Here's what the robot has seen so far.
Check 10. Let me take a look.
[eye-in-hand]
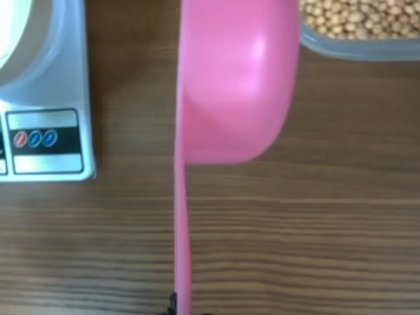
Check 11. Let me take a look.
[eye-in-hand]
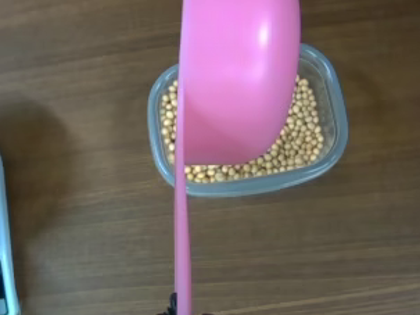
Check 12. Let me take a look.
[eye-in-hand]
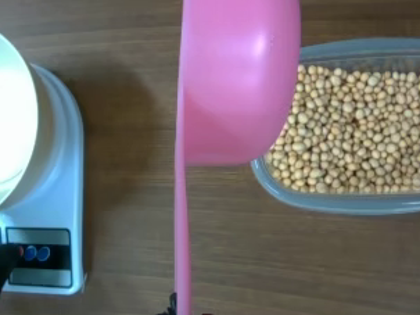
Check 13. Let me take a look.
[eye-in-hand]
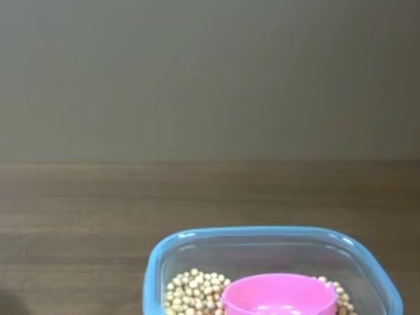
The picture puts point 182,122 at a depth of 617mm.
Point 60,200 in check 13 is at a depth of 521mm.
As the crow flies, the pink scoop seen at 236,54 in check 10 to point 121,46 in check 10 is 295mm.
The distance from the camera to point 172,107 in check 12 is 419mm.
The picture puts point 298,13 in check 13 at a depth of 574mm.
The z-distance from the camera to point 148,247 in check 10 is 388mm.
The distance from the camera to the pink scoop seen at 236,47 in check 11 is 102mm.
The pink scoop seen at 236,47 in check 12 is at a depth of 101mm.
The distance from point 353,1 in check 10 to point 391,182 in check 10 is 142mm.
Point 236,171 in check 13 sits 613mm from the camera.
